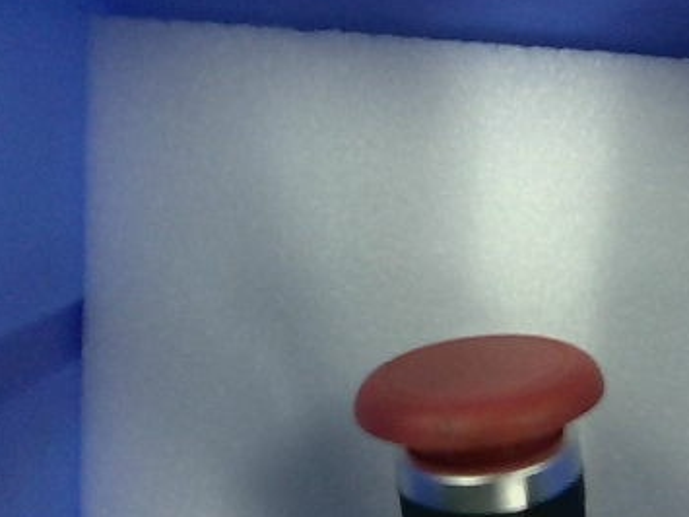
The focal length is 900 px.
Find the distance between point [424, 284] and the camera.
[A] 70 centimetres
[B] 34 centimetres
[C] 8 centimetres
[D] 17 centimetres
D

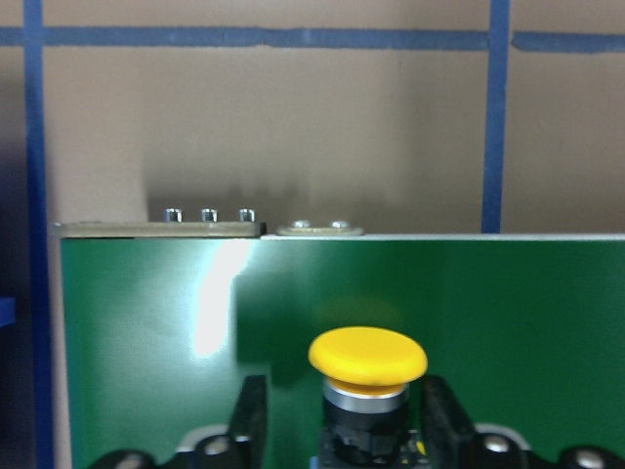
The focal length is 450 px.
Find the distance between point [354, 223] and the camera.
[A] 37 centimetres
[B] 24 centimetres
B

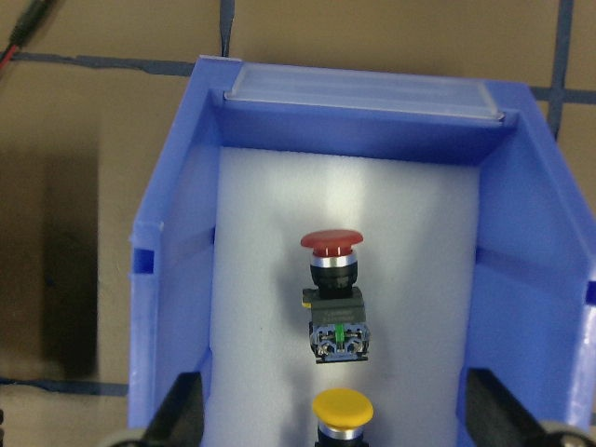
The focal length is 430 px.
Find the distance between point [556, 179] and the camera.
[A] 7 centimetres
[B] 15 centimetres
[C] 21 centimetres
[D] 11 centimetres
C

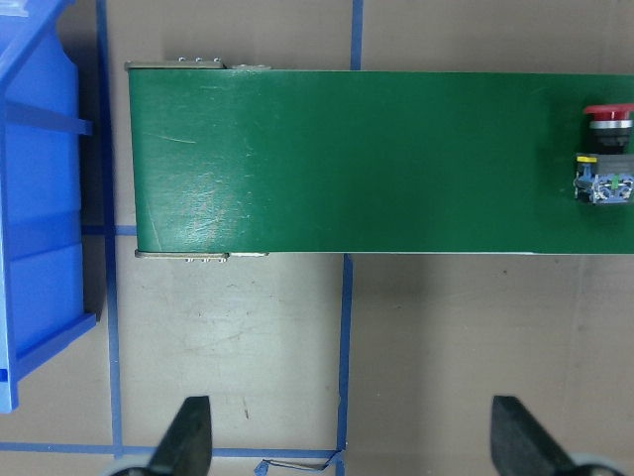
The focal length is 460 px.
Find the distance between point [11, 260] and the camera.
[A] 34 centimetres
[B] 19 centimetres
[C] 11 centimetres
[D] 61 centimetres
A

